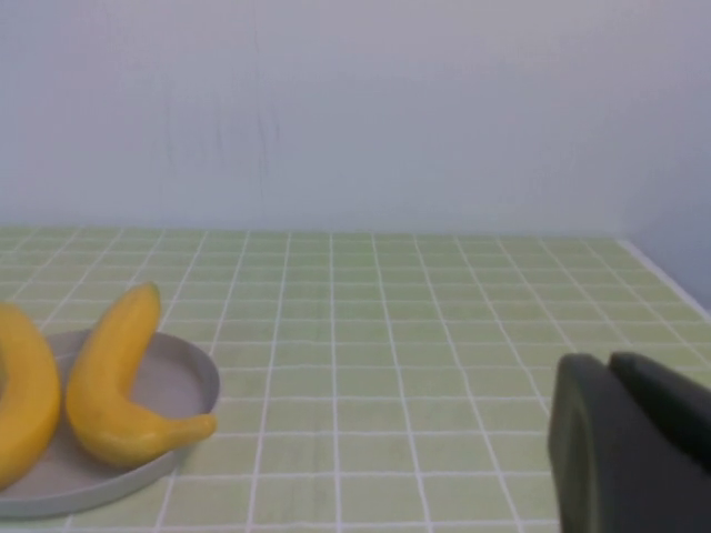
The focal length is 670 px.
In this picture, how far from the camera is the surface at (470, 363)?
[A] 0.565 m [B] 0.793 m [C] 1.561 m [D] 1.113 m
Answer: A
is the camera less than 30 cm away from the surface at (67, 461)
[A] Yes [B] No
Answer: B
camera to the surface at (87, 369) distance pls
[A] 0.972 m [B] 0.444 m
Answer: B
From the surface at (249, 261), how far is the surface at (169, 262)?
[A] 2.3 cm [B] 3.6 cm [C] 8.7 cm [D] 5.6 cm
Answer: C
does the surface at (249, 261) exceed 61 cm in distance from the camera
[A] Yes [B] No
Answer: A
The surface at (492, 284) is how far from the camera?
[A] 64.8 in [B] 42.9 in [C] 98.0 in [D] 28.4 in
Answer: D
